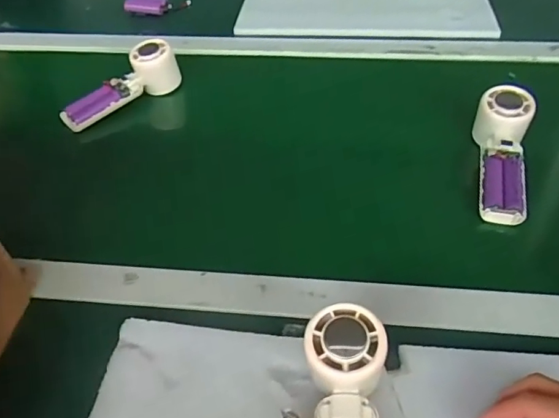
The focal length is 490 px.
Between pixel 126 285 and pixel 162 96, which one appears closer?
pixel 126 285

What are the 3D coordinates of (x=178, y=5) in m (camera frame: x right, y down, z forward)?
(-0.176, -0.354, 0.856)

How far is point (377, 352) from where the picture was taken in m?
0.33

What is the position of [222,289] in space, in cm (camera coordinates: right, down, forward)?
(-5.1, 7.3, 44.3)

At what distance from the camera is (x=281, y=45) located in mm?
725

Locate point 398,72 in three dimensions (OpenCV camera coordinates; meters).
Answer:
(0.178, -0.204, 0.731)

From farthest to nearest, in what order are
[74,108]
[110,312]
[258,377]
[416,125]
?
[416,125] > [74,108] > [110,312] > [258,377]

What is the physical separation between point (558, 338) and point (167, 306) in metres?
0.33

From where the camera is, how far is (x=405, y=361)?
15.06 inches

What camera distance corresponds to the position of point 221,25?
0.79 m

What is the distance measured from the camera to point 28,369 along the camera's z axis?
390 millimetres

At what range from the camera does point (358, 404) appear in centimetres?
32.9

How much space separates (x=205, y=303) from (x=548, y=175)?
0.68 meters

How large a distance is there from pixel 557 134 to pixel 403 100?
0.27 meters

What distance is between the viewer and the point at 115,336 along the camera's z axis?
39.9 cm

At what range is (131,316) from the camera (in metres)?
0.41

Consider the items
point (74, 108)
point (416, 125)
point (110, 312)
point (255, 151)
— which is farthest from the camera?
point (255, 151)

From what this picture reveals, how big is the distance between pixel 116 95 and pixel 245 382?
42.9 cm

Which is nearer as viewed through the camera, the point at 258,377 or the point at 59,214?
the point at 258,377

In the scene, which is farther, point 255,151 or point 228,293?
point 255,151

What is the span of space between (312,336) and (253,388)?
0.07m

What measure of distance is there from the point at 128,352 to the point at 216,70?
0.62 m

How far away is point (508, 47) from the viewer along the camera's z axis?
0.70 meters
